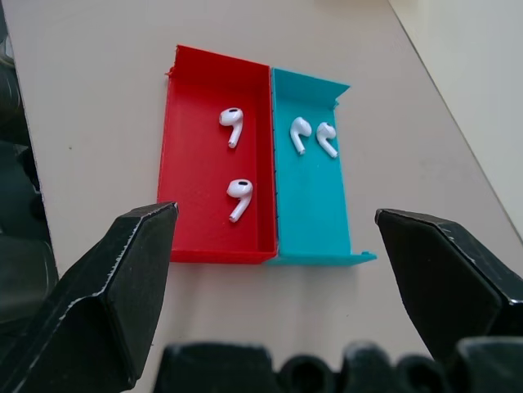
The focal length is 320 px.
> Would the red tray go between two walls 4 centimeters apart?
no
> Depth to the red tray, please. Use cm.
around 26.1 centimeters
